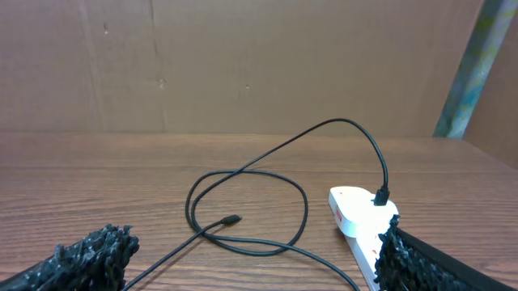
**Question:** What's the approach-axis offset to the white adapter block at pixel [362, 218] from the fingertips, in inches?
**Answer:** Along the gripper's pointing direction, the white adapter block at pixel [362, 218] lies ahead of the fingertips by 6.5 in.

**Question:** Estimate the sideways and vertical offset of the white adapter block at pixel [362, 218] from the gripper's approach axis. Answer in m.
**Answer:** The alignment correction needed for the white adapter block at pixel [362, 218] in the gripper's frame is 0.119 m right and 0.130 m down.

